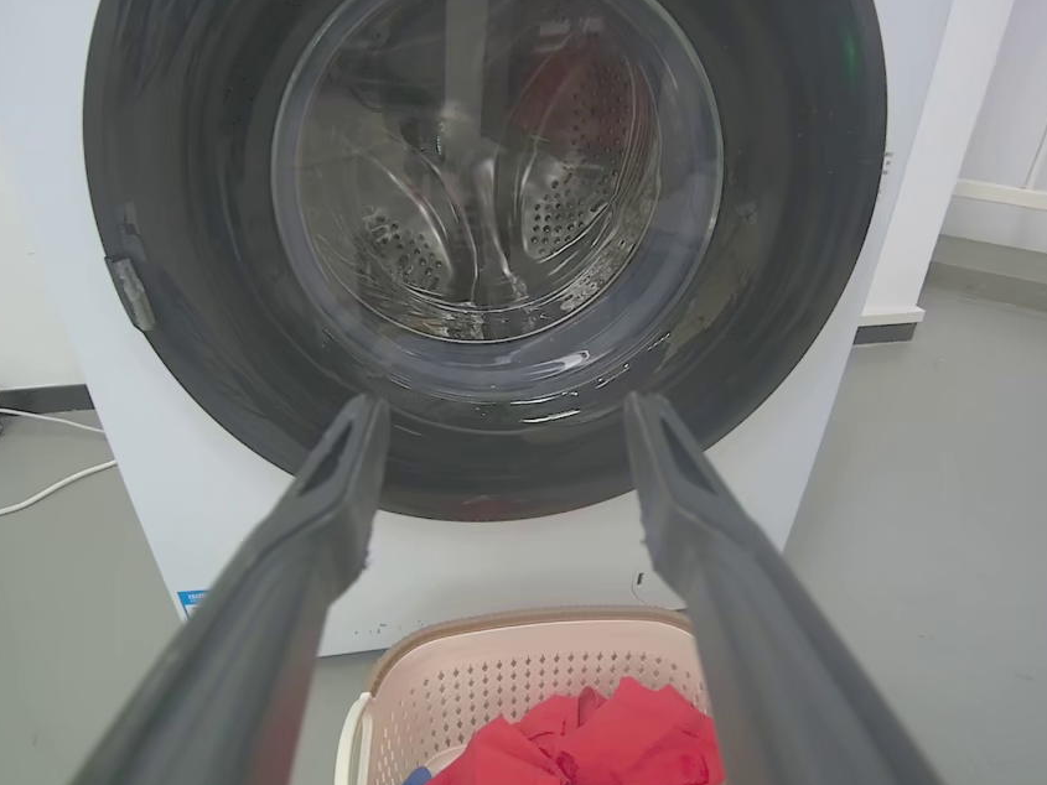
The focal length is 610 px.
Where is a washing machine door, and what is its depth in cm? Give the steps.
Pixel: (174, 256)
Endpoints: (99, 234), (864, 234)
Span in pixels = 864 - 99 = 765 px
Physical span ≈ 49.2 cm
Depth = focal length · physical span / span in pixels = 610 · 49.2 / 765 = 39.2 cm
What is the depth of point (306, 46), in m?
0.364
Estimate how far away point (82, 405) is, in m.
1.077
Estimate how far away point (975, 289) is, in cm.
157.2
